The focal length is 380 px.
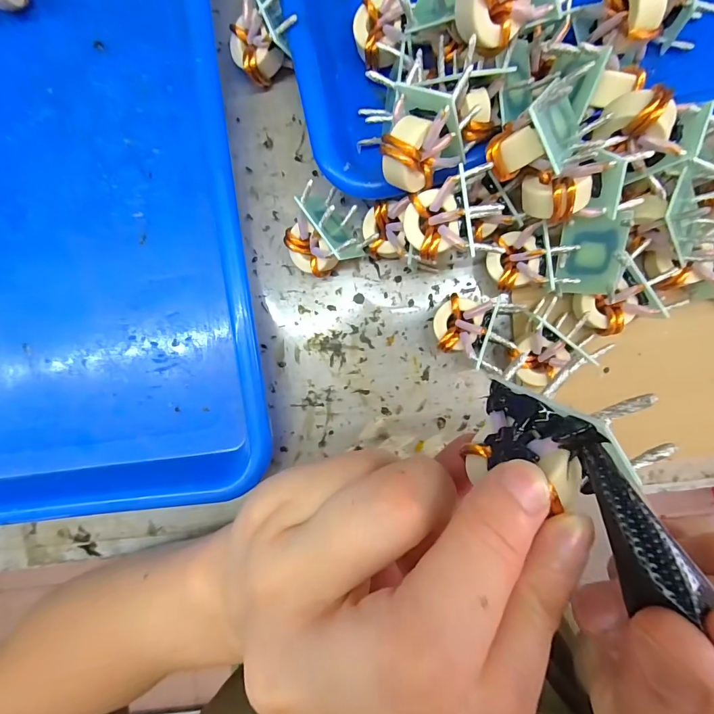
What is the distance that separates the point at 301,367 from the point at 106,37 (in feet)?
0.692

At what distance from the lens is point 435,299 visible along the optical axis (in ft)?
0.704

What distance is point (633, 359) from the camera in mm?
210

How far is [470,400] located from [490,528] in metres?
0.149

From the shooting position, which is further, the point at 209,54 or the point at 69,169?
the point at 69,169

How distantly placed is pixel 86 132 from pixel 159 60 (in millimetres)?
57

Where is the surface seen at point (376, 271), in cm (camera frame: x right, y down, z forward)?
(1.1, -4.9, 21.5)

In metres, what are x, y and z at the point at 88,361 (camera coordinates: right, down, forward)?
(-0.157, 0.003, 0.220)

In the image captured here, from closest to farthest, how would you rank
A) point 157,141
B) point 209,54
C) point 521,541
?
1. point 521,541
2. point 209,54
3. point 157,141

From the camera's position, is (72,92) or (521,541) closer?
(521,541)

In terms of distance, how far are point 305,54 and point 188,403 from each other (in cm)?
19.0

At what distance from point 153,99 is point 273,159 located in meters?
0.073

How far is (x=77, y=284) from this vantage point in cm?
21.8

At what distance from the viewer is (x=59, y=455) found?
0.733 feet

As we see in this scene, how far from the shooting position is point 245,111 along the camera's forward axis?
0.696 ft

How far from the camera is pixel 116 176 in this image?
0.213 m

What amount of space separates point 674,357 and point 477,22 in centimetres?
19.5

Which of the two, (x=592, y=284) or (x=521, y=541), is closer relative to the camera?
(x=521, y=541)

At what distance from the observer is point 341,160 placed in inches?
7.21

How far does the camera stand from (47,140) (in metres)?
0.212

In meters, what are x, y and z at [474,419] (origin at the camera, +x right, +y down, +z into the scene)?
(0.068, 0.036, 0.218)

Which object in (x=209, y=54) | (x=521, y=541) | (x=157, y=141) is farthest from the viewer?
(x=157, y=141)

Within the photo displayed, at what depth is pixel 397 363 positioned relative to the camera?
0.218m
